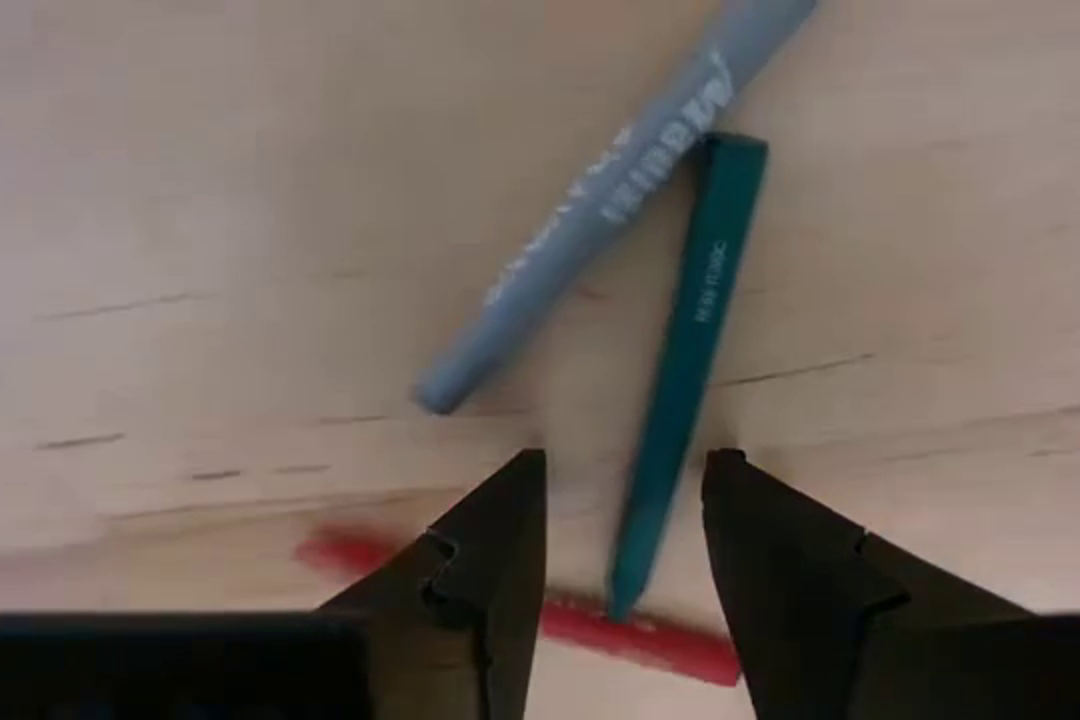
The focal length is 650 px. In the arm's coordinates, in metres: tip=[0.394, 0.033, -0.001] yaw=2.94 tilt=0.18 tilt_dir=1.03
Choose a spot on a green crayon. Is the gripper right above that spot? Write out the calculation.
Green crayon: at (687, 365)
Going straight down, the gripper lands at: (632, 475)
Offset right in the picture ≈ 0.007 m
Offset up in the picture ≈ 0.022 m
Picture right, in the arm's axes = (cos(yaw), sin(yaw)) = (cos(2.94), sin(2.94)) = (-0.980, 0.200)
Picture up, in the arm's axes = (-sin(yaw), cos(yaw)) = (-0.200, -0.980)
Move = offset right × picture right + offset up × picture up = 0.007 × (-0.980, 0.200) + 0.022 × (-0.200, -0.980) = (-0.011, -0.020) m
Target = tip + move = (0.394, 0.033) + (-0.011, -0.020) = (0.383, 0.013) m
Length of the move = √((-0.011)² + (-0.020)²) = 0.023 m
Lined up (within 0.02 m)? 0.023 ≥ 0.02, so no
